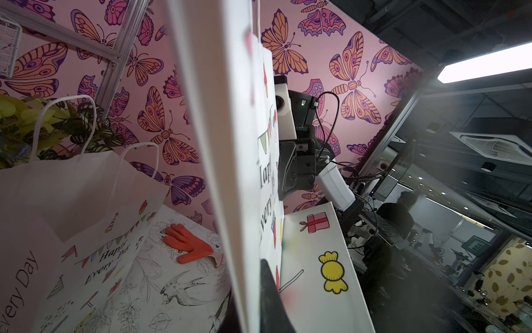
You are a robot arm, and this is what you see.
Query: How big is the gap between the gripper tips and the bag @ [80, 205]? (Unit: m) Answer in a sentence.
Result: That's about 0.426 m.
